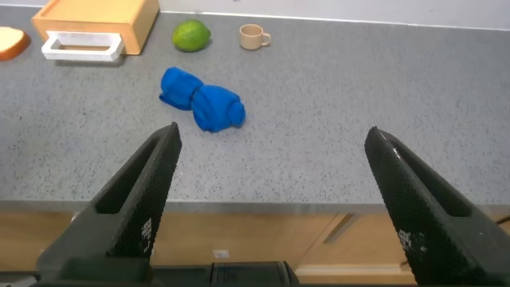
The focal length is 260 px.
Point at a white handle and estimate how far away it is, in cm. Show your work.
Location: (60, 38)
Opposite edges: (43, 45), (123, 47)
Span in the image = √((123 − 43)² + (47 − 45)²) = 80 px
Real span ≈ 15.5 cm
Distance from the camera = focal length × real span ÷ span in the image = 260 × 15.5 ÷ 80 = 50.4 cm
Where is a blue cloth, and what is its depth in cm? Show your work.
Location: (217, 106)
Opposite edges: (161, 86), (243, 122)
Span in the image = √((243 − 161)² + (122 − 86)²) = 90 px
Real span ≈ 16.7 cm
Distance from the camera = focal length × real span ÷ span in the image = 260 × 16.7 ÷ 90 = 48.2 cm
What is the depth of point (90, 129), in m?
0.454
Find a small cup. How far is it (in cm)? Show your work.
Location: (252, 34)
Opposite edges: (240, 37), (270, 37)
Span in the image = 270 − 240 = 30 px
Real span ≈ 7.3 cm
Distance from the camera = focal length × real span ÷ span in the image = 260 × 7.3 ÷ 30 = 63.3 cm
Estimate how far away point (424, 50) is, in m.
0.661
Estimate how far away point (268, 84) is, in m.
0.549
